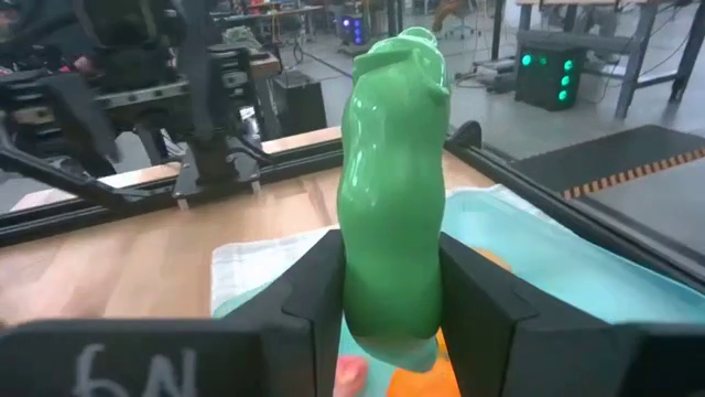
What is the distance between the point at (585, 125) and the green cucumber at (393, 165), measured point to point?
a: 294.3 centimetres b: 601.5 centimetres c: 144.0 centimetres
a
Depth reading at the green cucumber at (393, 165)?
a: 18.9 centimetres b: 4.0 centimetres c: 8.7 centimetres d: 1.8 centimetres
c
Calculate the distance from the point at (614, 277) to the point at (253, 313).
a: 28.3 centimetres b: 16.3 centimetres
a
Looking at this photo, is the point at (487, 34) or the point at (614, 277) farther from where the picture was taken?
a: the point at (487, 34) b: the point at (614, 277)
a
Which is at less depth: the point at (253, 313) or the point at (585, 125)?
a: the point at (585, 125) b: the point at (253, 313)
b
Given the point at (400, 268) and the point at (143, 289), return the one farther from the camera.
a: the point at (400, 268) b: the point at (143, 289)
b
